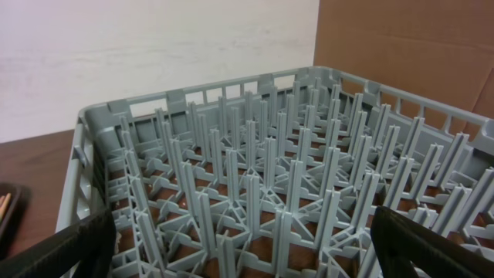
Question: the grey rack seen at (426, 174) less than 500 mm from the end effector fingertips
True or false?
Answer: true

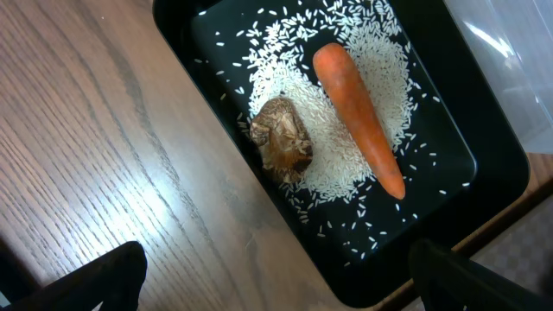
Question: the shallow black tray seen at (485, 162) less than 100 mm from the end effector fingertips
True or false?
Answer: false

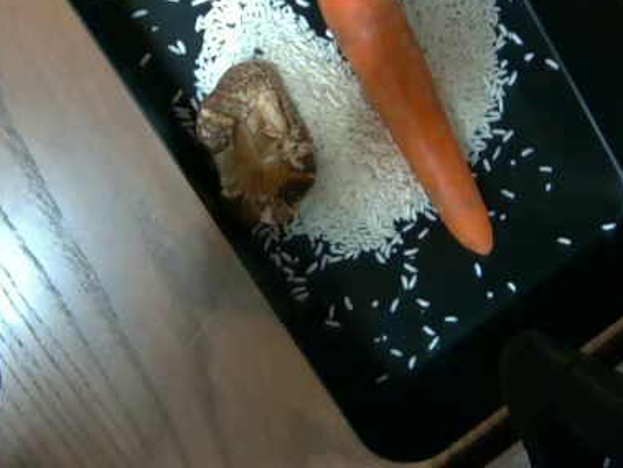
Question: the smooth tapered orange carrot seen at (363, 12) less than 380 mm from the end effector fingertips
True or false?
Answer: true

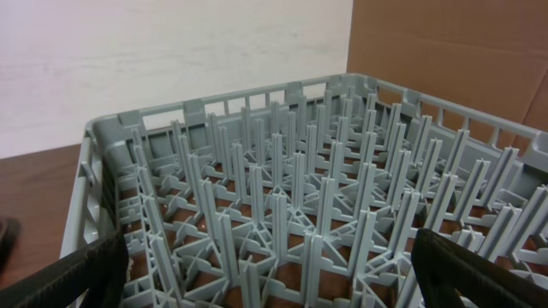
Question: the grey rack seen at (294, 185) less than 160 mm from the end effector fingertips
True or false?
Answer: false

